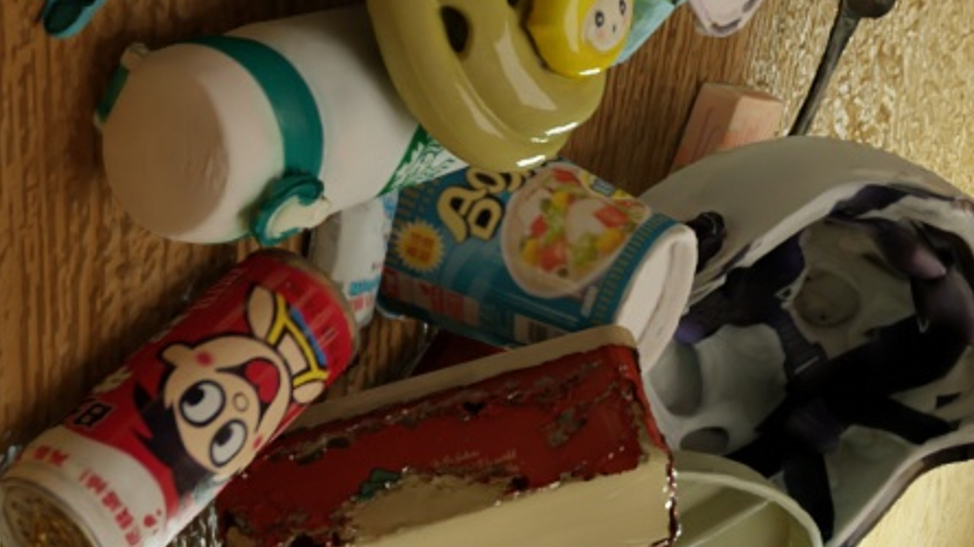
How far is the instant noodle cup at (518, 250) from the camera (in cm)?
81.4
